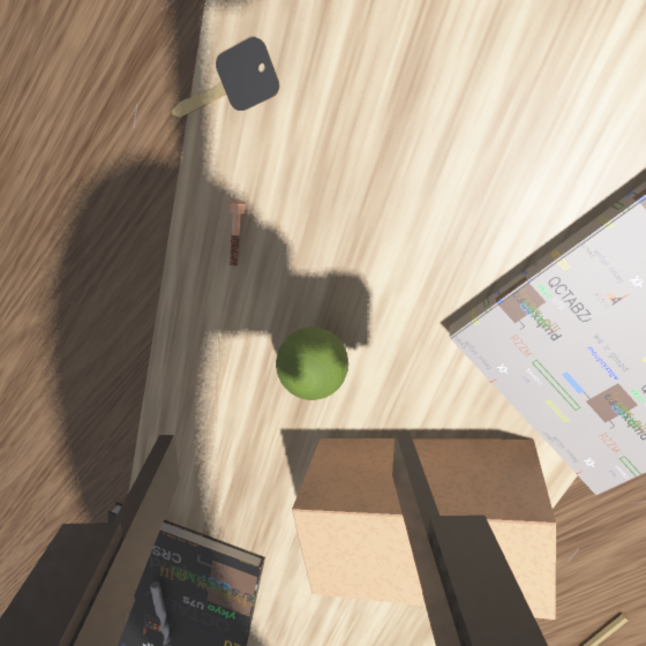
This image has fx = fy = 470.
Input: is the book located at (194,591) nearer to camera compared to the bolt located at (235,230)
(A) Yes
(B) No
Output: (B)
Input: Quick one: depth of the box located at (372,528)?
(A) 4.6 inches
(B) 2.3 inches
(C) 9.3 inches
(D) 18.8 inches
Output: (C)
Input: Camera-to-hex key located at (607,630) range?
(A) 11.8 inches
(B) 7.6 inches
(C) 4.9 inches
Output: (A)
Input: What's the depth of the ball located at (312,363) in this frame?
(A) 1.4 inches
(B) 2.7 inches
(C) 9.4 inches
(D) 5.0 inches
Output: (C)
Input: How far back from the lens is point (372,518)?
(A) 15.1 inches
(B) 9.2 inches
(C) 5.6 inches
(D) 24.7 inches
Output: (B)
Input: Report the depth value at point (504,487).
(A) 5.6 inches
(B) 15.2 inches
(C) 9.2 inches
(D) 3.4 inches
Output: (C)
